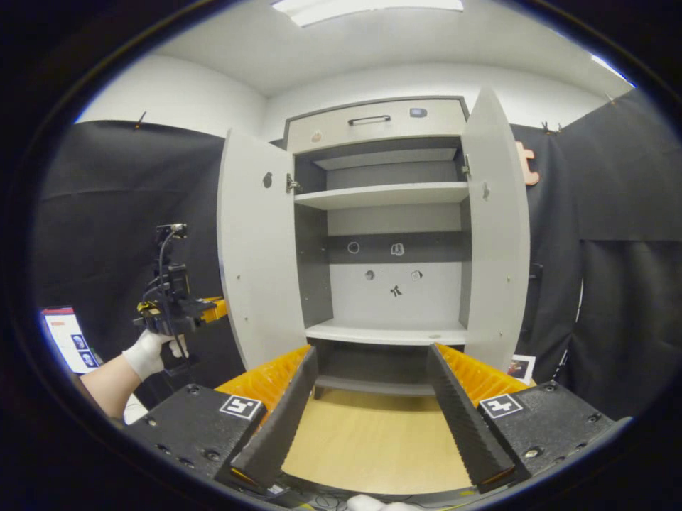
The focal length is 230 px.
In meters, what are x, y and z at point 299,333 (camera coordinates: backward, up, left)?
(-0.638, -0.261, 0.129)

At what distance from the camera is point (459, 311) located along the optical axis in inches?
31.13

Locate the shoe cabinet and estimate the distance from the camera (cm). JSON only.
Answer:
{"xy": [380, 127], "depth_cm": 51.6}

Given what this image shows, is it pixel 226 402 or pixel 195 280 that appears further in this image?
pixel 195 280

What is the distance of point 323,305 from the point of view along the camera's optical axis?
2.815ft

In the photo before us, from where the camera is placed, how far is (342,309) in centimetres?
95.7

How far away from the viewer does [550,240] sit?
0.78 metres

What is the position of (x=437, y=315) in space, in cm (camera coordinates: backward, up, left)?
(-82.3, -27.3, -38.0)

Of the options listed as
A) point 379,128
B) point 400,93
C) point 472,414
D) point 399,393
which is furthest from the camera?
point 400,93

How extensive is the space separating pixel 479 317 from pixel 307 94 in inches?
74.57

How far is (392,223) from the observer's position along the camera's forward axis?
0.86 meters

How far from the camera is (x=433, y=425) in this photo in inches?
20.32

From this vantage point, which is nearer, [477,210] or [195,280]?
[477,210]

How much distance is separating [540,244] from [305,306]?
1.12 metres

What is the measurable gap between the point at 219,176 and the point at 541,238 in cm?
129.4

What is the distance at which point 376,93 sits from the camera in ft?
3.78

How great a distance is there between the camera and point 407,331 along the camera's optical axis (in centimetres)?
68.7

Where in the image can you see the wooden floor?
(374, 444)

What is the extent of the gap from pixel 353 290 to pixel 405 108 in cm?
77.9
